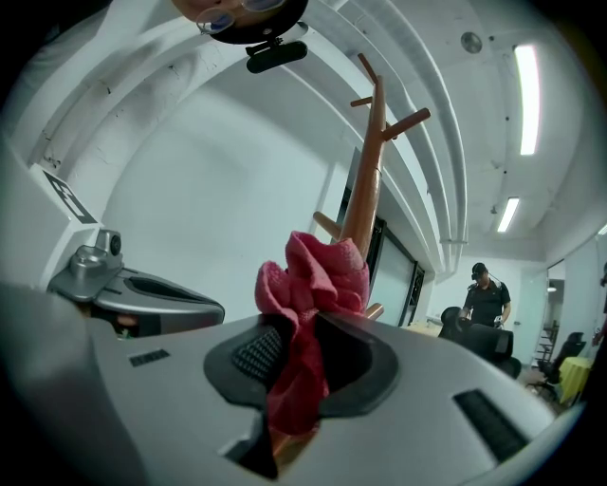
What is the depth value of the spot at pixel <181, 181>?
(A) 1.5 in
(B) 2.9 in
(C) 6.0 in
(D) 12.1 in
D
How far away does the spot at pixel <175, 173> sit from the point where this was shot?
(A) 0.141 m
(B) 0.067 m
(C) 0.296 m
C
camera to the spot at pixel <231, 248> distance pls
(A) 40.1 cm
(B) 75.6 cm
A
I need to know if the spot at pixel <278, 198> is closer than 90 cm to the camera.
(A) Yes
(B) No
A
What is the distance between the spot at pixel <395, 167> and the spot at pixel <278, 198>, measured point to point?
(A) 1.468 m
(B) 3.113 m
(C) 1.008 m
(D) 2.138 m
C
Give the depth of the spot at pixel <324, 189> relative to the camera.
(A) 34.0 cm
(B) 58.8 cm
B
